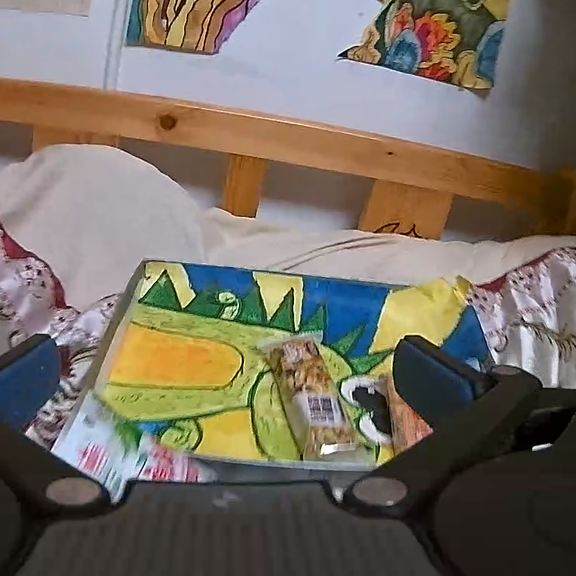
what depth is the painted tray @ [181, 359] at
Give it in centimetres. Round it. 47 cm
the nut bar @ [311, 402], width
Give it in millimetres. 46 mm
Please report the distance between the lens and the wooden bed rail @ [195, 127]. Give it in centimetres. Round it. 65 cm
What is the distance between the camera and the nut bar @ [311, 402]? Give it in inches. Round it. 15 in
